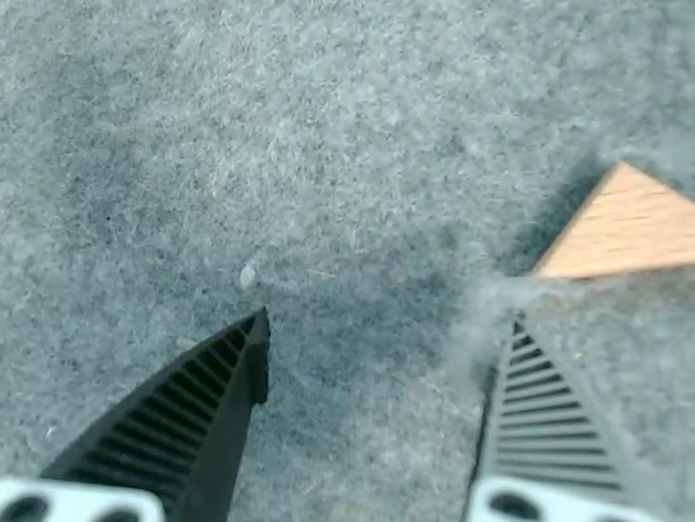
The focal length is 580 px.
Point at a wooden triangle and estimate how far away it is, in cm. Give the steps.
Position in the image: (625, 230)
Opposite edges: (605, 175), (618, 272)
Apparent size = √((618 − 605)² + (272 − 175)²) = 98 px
Actual size ≈ 2.1 cm
Distance from the camera = focal length × actual size ÷ apparent size = 580 × 2.1 ÷ 98 = 12.4 cm
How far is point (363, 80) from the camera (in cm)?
15.4
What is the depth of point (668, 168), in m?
0.13
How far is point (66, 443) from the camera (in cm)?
15.6
